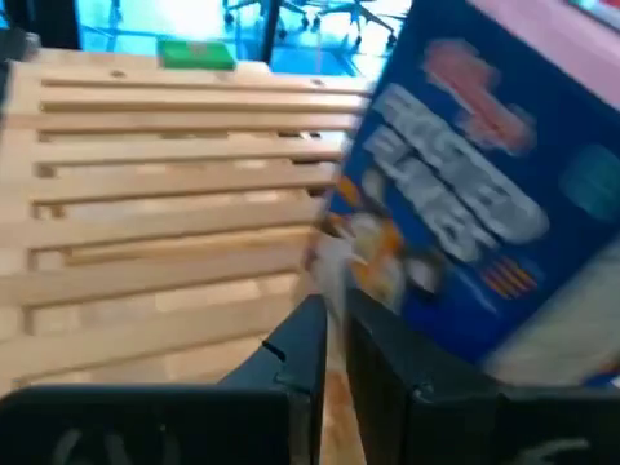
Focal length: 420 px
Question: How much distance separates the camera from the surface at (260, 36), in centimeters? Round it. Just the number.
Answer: 290

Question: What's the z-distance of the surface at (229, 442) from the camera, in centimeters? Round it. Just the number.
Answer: 4

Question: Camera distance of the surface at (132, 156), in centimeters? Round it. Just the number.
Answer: 21

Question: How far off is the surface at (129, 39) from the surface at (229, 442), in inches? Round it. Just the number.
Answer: 116

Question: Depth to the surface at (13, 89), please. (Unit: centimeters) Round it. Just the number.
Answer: 23

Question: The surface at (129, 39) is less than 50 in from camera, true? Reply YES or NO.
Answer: NO

